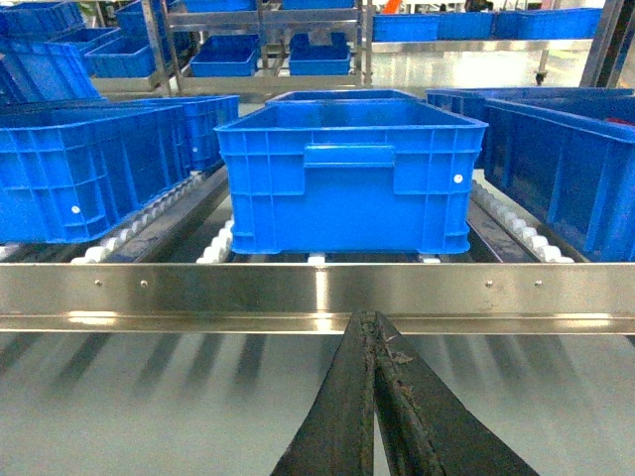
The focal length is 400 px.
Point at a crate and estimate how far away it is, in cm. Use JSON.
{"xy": [349, 174], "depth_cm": 46.2}
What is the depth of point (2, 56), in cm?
94.1
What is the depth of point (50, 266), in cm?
46.4
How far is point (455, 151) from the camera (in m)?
0.45
